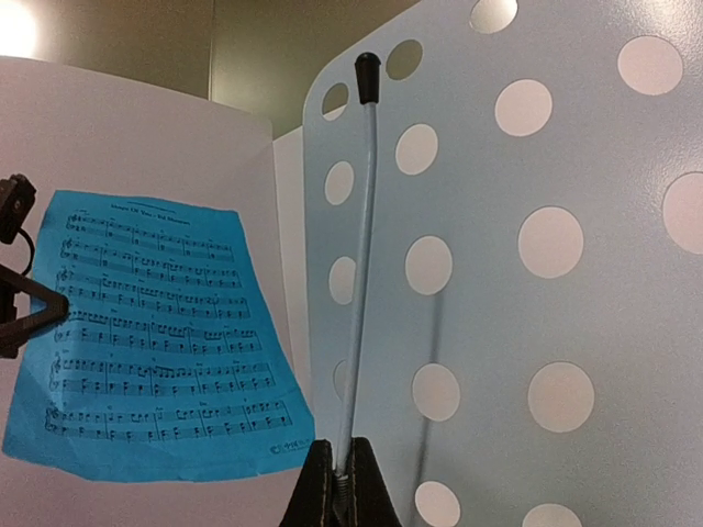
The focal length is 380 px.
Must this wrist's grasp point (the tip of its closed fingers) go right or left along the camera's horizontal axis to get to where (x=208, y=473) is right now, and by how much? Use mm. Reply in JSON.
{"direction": "left", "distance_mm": 85}

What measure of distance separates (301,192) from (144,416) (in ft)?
1.74

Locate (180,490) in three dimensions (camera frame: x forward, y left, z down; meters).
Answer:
(0.468, 0.248, 0.344)

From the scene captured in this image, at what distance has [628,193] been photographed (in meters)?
0.10

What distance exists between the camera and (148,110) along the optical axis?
1.748ft

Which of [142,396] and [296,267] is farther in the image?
[296,267]

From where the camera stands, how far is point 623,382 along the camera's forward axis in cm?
9.9

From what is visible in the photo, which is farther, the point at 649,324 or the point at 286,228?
the point at 286,228

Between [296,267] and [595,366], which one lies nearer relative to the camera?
[595,366]

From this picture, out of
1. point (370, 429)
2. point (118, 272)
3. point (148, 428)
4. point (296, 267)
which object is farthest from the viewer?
point (296, 267)

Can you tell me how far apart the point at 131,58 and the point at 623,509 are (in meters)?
1.21

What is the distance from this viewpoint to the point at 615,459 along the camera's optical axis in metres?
0.10

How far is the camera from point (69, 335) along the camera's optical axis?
0.21m

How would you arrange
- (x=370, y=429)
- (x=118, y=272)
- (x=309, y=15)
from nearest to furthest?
(x=370, y=429)
(x=118, y=272)
(x=309, y=15)

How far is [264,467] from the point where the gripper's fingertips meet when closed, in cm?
16.5

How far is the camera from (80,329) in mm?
218

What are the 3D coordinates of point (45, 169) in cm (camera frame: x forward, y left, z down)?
(39.7, 41.1, -13.0)

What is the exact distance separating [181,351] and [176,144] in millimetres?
442

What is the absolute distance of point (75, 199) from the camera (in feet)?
0.93

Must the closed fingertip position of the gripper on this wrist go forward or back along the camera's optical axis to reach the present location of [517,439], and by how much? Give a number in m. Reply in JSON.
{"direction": "forward", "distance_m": 0.032}

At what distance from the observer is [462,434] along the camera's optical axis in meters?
0.14

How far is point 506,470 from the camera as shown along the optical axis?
126 millimetres

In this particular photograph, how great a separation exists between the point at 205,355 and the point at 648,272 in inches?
10.82

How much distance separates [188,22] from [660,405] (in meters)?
1.37

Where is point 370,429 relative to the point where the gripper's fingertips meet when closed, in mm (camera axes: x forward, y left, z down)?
(87, -14, 32)

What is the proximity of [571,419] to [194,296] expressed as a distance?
0.28m

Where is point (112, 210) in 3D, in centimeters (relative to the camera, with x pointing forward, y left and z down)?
(29.8, 21.1, -4.9)
